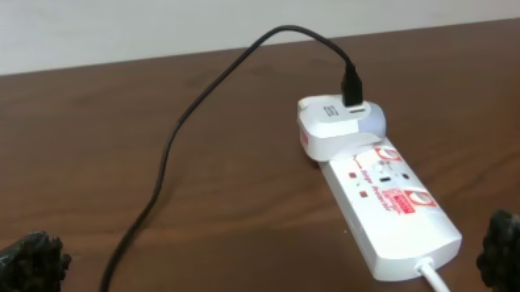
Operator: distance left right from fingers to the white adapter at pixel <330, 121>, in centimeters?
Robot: right by 5.7 cm
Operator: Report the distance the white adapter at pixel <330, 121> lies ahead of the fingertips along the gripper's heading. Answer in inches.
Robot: 9.3 in
